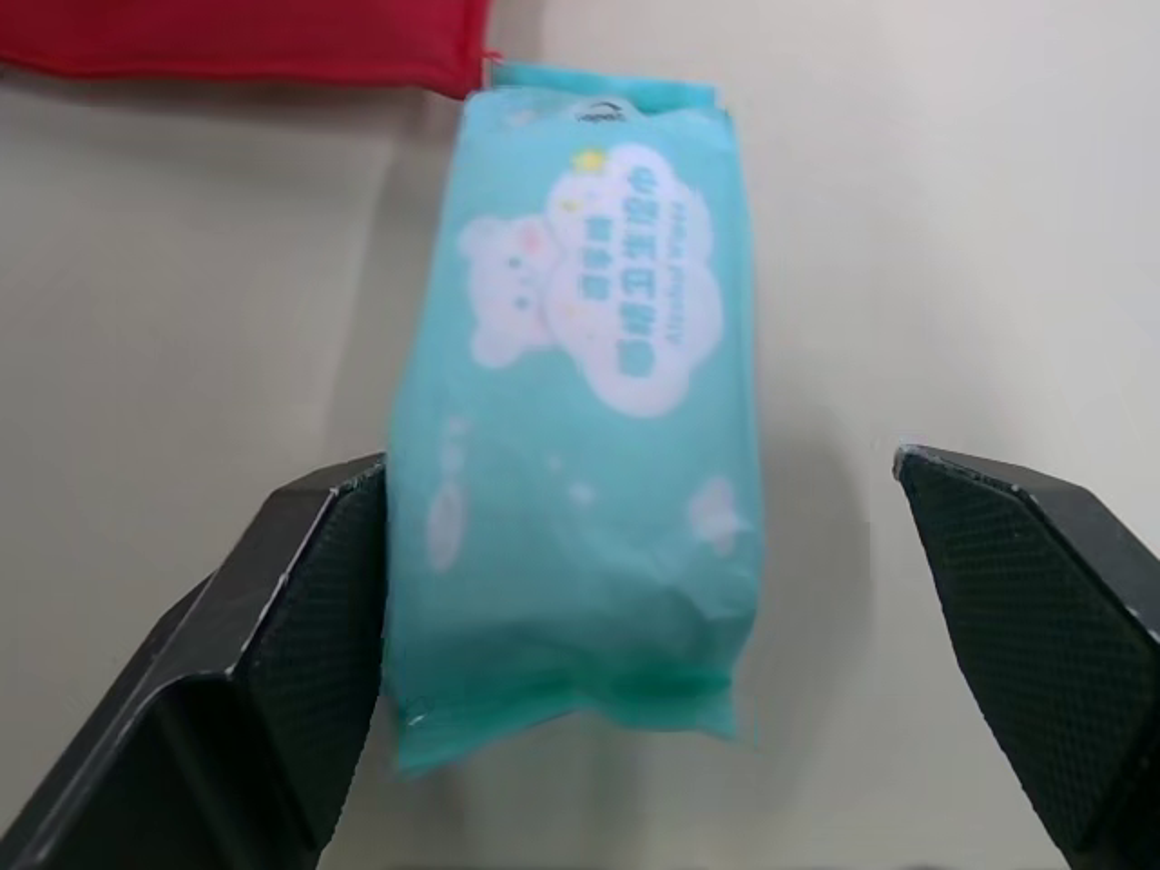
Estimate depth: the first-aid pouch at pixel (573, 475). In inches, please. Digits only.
3.2

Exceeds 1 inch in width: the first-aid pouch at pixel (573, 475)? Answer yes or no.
yes

